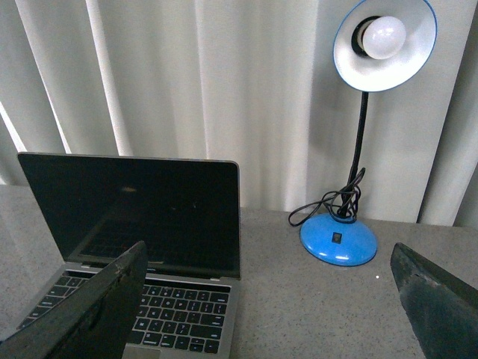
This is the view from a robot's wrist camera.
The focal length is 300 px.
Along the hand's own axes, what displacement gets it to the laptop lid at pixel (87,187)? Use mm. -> The TCP reaches the laptop lid at pixel (87,187) after a tool-frame translation of 213 millimetres left, 134 millimetres down and 264 millimetres forward.
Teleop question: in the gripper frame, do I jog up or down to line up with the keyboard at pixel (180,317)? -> To aim directly at the keyboard at pixel (180,317), the end effector must shift, in its own frame, down.
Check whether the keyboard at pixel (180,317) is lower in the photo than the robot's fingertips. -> Yes.
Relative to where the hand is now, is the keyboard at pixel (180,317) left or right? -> Pretty sure it's left.
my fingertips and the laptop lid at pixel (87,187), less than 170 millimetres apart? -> No
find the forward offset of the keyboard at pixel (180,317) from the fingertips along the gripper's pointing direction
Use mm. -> Still 184 millimetres.
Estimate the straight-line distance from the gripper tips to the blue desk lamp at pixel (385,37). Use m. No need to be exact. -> Around 0.36 metres, I'd say.
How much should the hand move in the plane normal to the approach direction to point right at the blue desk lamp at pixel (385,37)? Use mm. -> The gripper should go 166 millimetres right and 44 millimetres up.
